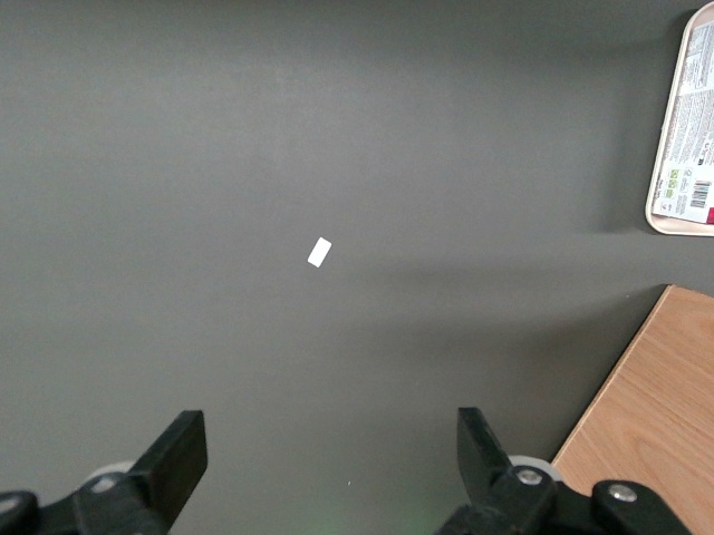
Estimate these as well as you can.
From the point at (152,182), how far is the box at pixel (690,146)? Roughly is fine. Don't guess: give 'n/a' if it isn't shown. It's about 63 centimeters.
